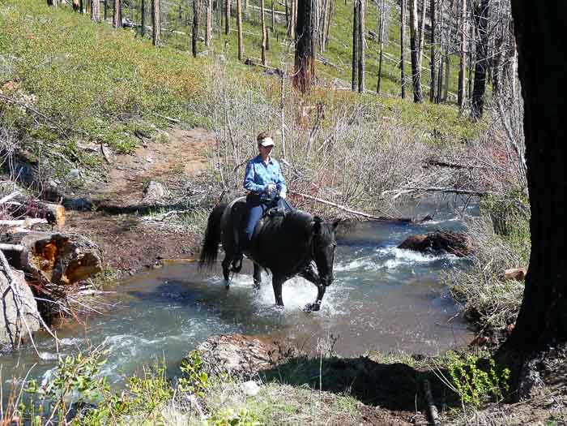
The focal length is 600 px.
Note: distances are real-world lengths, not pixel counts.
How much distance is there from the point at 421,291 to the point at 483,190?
320cm

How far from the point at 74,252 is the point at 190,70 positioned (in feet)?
62.6

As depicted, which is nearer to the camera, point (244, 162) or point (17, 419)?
point (17, 419)

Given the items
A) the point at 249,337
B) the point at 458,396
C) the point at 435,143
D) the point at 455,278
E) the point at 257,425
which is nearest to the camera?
the point at 257,425

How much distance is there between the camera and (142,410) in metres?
4.55

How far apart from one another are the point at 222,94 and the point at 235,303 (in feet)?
17.5

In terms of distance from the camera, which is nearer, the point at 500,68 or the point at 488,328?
the point at 488,328

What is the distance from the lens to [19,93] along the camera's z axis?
1455 cm

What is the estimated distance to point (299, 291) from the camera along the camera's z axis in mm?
10875

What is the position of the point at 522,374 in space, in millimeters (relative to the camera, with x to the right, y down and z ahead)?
(1829, 1236, 4562)

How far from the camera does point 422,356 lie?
6.81 m

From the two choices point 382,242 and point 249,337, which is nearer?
point 249,337

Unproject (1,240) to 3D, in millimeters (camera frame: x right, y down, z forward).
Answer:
(-4070, 397, 8578)

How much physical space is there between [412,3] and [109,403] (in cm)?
3111

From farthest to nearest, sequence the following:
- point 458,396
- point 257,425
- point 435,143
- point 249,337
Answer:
point 435,143 → point 249,337 → point 458,396 → point 257,425

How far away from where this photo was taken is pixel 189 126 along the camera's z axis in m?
21.4

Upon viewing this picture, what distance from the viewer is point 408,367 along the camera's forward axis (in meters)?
6.01

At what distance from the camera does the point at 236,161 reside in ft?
43.3

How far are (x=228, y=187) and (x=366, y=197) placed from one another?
345cm

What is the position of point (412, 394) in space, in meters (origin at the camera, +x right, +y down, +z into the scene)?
(1.17, 1.64, 5.37)

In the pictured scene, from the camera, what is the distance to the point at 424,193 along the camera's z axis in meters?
13.7

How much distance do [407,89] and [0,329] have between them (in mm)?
44994

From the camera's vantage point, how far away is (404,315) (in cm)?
959
